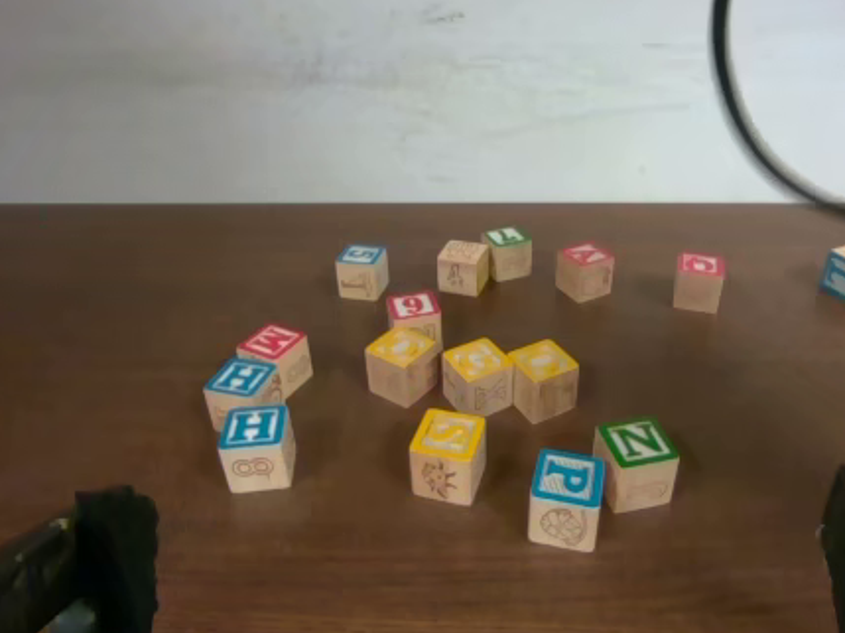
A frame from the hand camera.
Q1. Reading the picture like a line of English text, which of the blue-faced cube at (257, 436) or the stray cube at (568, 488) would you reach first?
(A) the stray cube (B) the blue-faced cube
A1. (B)

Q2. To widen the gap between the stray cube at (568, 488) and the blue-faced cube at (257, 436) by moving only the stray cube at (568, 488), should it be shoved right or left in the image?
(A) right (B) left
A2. (A)

